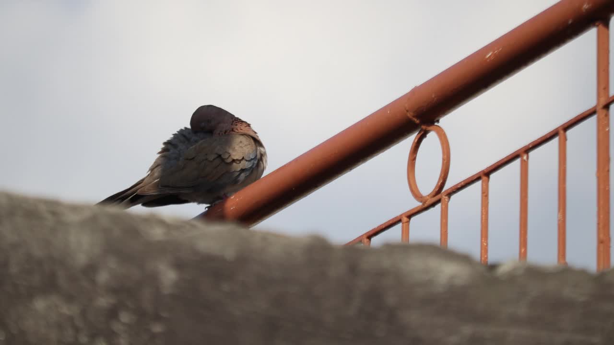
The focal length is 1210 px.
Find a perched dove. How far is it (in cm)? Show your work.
Location: (199, 163)
Opposite edges: (99, 203), (257, 134)
Span in the image = √((257 - 99)² + (203 - 134)²) = 172 px
Physical span ≈ 22.0 cm
Distance from the camera = focal length · physical span / span in the image = 1210 · 22.0 / 172 = 154.8 cm
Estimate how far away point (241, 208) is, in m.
1.13
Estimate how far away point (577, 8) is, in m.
1.00
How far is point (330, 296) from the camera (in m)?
0.78
